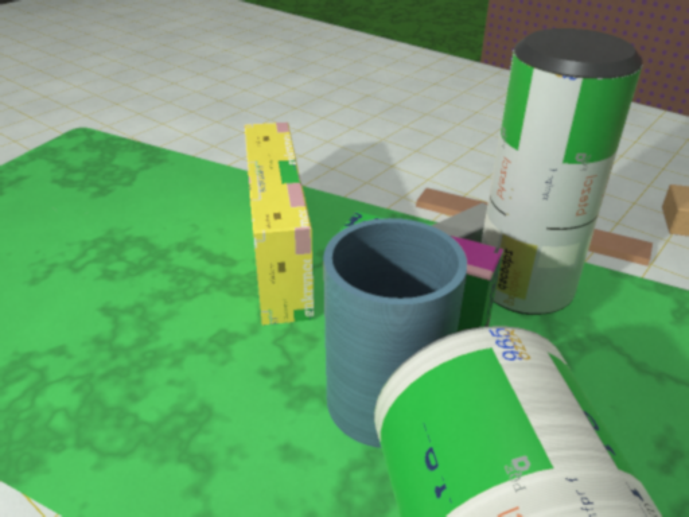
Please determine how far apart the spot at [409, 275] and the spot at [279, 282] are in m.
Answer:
0.071 metres.
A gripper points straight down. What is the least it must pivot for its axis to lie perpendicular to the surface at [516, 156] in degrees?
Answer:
90 deg.
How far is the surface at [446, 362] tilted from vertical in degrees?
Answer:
65 deg.
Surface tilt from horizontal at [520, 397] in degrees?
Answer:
1 deg.
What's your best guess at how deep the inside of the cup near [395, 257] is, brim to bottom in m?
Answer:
0.076 metres.
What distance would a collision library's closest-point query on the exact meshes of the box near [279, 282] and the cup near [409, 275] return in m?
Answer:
0.035 metres.
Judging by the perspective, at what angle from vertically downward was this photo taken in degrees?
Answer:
53 deg.
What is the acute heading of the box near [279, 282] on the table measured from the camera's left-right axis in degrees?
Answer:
81 deg.
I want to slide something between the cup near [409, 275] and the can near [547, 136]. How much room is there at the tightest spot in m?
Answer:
0.060 metres.
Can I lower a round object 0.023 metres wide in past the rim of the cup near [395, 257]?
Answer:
Yes.
